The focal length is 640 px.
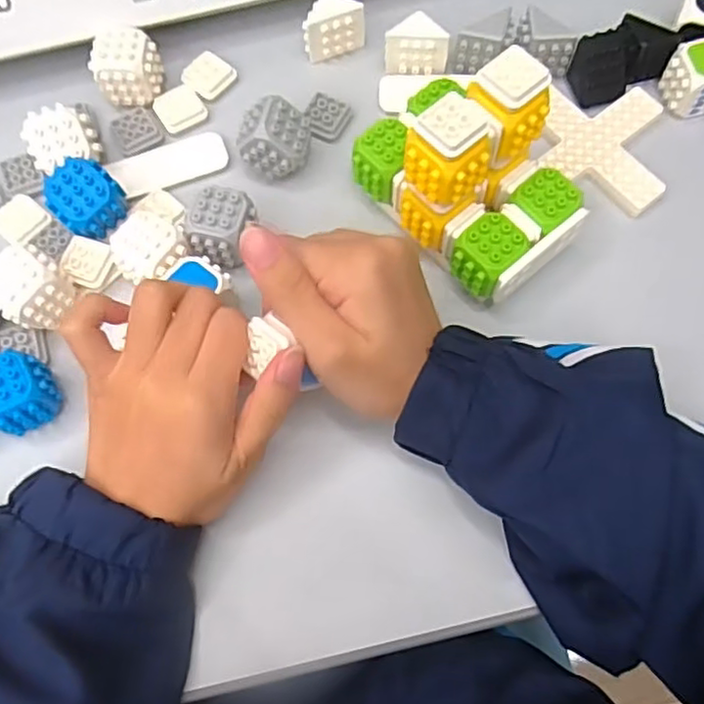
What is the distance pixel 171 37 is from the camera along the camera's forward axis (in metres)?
0.437

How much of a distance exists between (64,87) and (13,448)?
25.0cm

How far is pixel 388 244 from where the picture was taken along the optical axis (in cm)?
28.4

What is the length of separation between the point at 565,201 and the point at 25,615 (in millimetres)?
323

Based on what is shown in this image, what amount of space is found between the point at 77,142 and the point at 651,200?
1.089 ft

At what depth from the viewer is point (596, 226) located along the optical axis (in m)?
0.382

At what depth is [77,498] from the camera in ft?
0.925

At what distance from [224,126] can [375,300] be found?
0.205m

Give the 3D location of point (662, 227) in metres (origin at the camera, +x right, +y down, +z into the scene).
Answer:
(0.182, -0.071, 0.384)

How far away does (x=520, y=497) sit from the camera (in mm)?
273

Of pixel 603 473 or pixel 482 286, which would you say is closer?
pixel 603 473

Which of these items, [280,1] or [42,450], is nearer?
[42,450]

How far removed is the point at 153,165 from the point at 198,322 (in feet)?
0.534

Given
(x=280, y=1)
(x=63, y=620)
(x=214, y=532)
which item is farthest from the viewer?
(x=280, y=1)

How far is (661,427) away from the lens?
0.908 feet

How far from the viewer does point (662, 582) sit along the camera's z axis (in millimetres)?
268

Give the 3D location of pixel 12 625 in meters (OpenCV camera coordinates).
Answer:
(-0.141, 0.114, 0.254)

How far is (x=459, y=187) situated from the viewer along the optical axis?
31.9 centimetres

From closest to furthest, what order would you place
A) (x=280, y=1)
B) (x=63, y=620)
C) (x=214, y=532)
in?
(x=63, y=620) → (x=214, y=532) → (x=280, y=1)

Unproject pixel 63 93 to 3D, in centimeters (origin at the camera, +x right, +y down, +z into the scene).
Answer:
(-19.1, -16.8, 45.0)

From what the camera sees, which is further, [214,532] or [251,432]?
[214,532]

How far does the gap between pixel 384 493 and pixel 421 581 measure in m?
0.050

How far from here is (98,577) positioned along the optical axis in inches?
10.72
